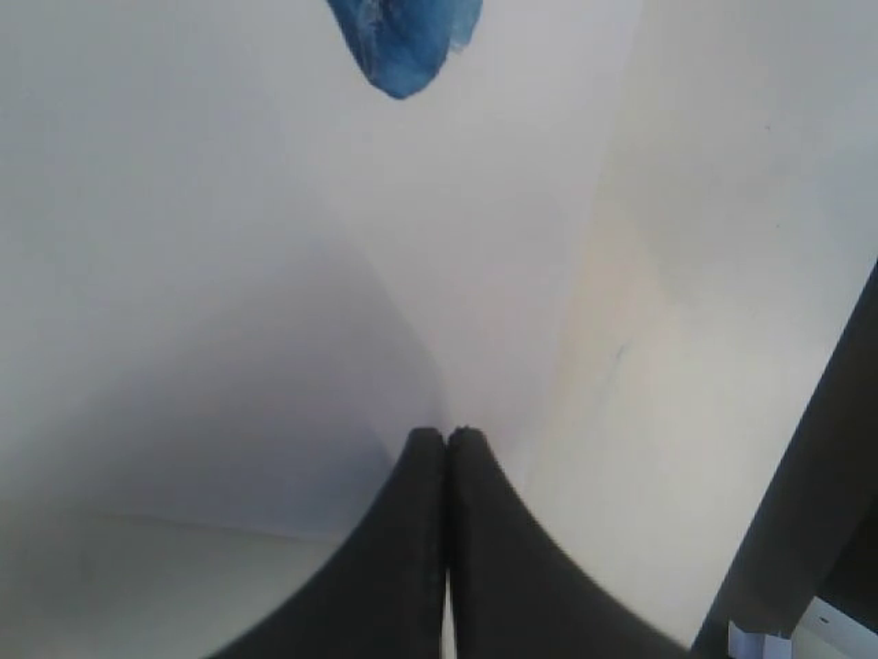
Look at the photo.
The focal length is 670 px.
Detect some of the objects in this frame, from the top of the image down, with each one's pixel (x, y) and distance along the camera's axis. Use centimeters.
- blue cloth: [399, 47], 12.0 cm
- white paper sheet: [238, 272], 10.2 cm

